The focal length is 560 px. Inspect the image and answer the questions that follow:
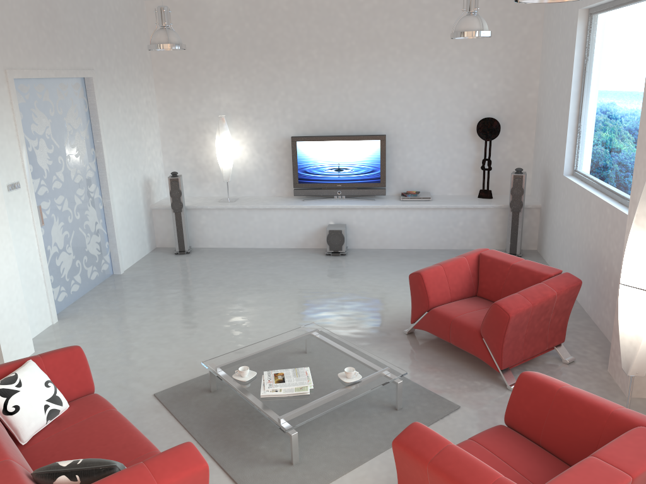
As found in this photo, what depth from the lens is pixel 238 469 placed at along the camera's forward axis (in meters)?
3.58

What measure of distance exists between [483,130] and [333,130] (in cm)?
212

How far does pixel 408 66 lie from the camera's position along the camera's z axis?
307 inches

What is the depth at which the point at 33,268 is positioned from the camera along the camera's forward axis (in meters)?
5.54

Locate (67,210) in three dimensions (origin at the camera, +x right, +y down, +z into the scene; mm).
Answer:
(-2866, -351, 6282)

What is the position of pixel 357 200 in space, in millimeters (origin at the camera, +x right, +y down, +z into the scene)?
(499, -609, 8118)

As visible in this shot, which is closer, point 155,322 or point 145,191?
point 155,322

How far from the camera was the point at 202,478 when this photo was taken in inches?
107

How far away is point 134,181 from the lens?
303 inches

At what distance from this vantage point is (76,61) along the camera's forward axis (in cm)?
627

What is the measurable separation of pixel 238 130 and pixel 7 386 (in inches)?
222

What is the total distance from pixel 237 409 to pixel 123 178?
14.0 ft

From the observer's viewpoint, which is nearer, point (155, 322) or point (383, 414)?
point (383, 414)

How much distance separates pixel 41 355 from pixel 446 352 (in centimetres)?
324

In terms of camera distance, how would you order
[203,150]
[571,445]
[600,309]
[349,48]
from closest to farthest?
[571,445]
[600,309]
[349,48]
[203,150]

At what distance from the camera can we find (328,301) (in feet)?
20.3

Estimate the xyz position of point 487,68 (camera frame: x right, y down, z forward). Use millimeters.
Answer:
(2258, -2388, 7686)

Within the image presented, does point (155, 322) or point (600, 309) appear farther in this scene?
point (155, 322)

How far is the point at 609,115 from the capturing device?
547cm

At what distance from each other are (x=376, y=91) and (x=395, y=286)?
3.00 meters

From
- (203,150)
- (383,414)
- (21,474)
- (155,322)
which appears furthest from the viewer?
(203,150)

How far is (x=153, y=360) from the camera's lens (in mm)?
5022

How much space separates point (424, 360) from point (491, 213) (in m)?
3.43
